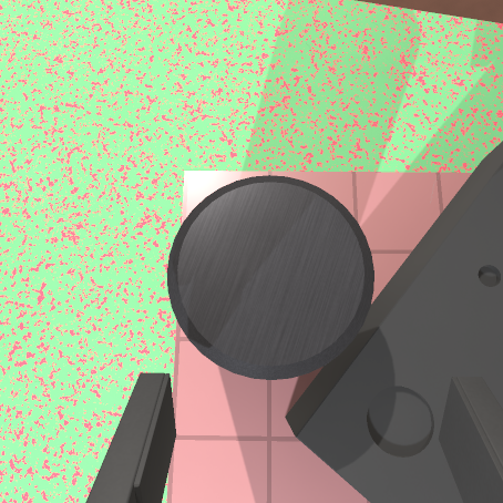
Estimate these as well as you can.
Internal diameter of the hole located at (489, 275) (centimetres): 0.9 cm
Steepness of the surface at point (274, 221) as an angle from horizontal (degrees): 0 deg
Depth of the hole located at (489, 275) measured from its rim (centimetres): 0.4 cm
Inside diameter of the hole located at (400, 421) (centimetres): 2.5 cm
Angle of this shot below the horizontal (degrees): 76 deg
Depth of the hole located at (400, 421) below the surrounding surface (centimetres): 0.3 cm
